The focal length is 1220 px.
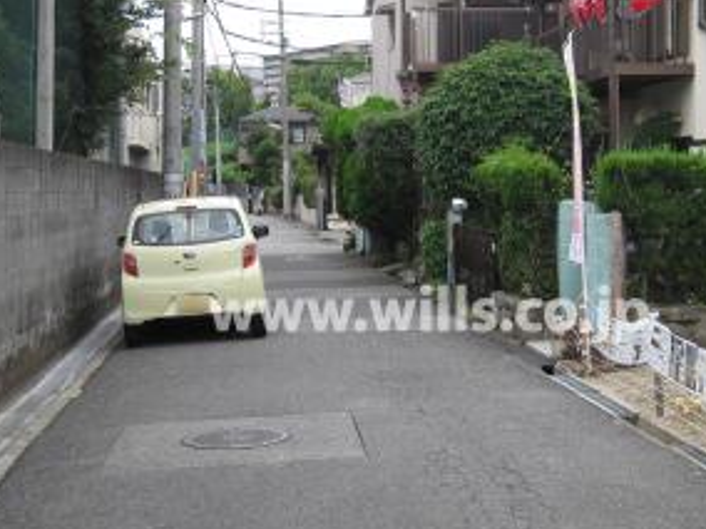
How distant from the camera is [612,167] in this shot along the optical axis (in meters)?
12.7

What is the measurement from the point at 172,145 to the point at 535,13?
8.53m

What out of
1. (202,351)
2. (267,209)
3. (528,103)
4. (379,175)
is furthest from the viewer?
(267,209)

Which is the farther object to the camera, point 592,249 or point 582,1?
point 582,1

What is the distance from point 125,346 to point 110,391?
3062 mm

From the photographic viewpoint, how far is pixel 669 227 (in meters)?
12.6

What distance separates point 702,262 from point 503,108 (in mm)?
5539

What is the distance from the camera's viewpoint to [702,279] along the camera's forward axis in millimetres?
12678

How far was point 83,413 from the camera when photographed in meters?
9.09

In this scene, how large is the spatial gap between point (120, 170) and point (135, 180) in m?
2.22

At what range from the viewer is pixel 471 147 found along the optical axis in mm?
17481

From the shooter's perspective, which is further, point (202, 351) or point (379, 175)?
point (379, 175)

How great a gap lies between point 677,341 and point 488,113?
9.67m

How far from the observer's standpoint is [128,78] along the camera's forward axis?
17.7 metres

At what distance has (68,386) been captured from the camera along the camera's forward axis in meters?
10.4

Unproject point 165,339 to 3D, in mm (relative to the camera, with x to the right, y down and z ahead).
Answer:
(-2064, 818, 13617)

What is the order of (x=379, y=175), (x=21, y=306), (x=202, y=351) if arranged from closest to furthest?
(x=21, y=306) < (x=202, y=351) < (x=379, y=175)

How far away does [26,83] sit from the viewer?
11.9m

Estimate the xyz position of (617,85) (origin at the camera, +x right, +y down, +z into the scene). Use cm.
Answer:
(432, -292, 1955)

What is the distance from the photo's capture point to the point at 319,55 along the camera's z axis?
240 ft

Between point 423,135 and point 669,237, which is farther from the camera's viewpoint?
point 423,135

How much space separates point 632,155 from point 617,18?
24.7 feet

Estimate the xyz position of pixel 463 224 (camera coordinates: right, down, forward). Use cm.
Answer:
(153, -55, 1666)
